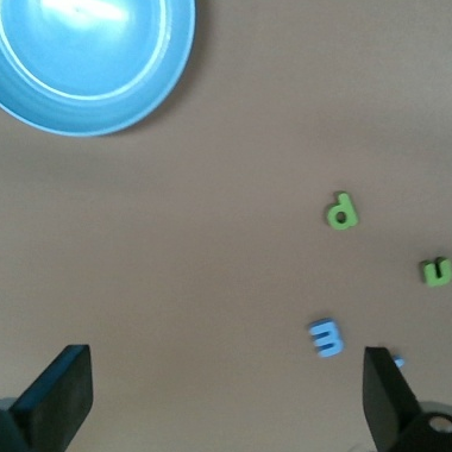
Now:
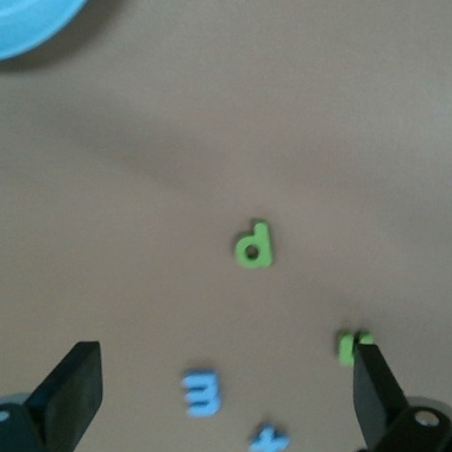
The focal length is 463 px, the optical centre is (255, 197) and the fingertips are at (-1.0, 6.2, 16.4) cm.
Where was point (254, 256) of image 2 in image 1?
[343, 220]
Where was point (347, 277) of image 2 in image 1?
[418, 219]
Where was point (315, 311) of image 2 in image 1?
[400, 251]
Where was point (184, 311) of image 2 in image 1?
[299, 276]
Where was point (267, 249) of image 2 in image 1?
[352, 211]
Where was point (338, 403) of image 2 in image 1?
[435, 321]
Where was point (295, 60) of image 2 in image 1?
[339, 66]
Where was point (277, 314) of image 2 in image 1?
[371, 261]
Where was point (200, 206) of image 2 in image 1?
[293, 192]
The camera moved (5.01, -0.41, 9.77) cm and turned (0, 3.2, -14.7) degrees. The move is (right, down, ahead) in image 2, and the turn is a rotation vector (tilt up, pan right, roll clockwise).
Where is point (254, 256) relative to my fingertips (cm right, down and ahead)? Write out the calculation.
Match in image 1: (343, 220)
Lens distortion: small
Corrected for the turn = (343, 220) rotated by (0, -3.2, 14.7) degrees = (308, 238)
Shift in x = 308 − 254 = 54 px
Pixels from centre = 308 − 255 = 53 px
Depth = (focal length × move right − pixels from centre × move ahead) ÷ shift = (463 × 5.01 − 53 × 9.77) ÷ 54 = (2319.63 − 517.81) ÷ 54 = 1801.82 ÷ 54 = 33.4 cm
Right of the camera = (x − centre x) × depth ÷ focal length = (254 − 255) × 33.4 ÷ 463 = -0.1 cm
Down from the camera = (y − centre y) × depth ÷ focal length = (256 − 197) × 33.4 ÷ 463 = 4.3 cm
Offset = (right, down, depth) − fingertips = (-0.1, 4.3, 33.4) − (-1.0, 6.2, 16.4) = (0.9, -1.9, 17.0) cm
Between the fingers? no
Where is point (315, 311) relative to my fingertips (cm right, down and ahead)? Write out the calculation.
Match in image 1: (400, 251)
Lens distortion: small
Corrected for the turn = (400, 251) rotated by (0, -3.2, 14.7) degrees = (354, 281)
Shift in x = 354 − 315 = 39 px
Pixels from centre = 354 − 255 = 99 px
Depth = (focal length × move right − pixels from centre × move ahead) ÷ shift = (463 × 5.01 − 99 × 9.77) ÷ 39 = (2319.63 − 967.23) ÷ 39 = 1352.4 ÷ 39 = 34.7 cm
Right of the camera = (x − centre x) × depth ÷ focal length = (315 − 255) × 34.7 ÷ 463 = 4.5 cm
Down from the camera = (y − centre y) × depth ÷ focal length = (311 − 197) × 34.7 ÷ 463 = 8.5 cm
Offset = (right, down, depth) − fingertips = (4.5, 8.5, 34.7) − (-1.0, 6.2, 16.4) = (5.5, 2.3, 18.3) cm
Between the fingers? no
